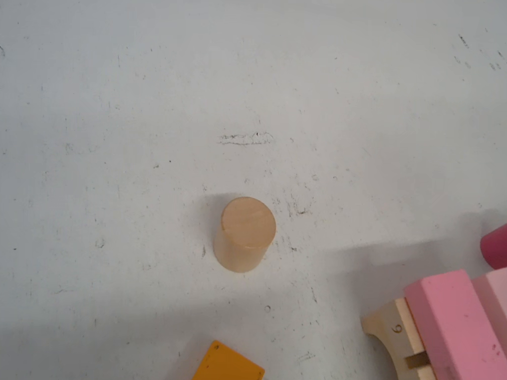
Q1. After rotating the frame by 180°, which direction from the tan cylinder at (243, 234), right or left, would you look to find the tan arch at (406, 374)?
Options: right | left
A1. left

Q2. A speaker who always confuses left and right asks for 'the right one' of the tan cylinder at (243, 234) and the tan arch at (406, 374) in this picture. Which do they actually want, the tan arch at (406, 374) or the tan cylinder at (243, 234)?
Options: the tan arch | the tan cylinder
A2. the tan cylinder

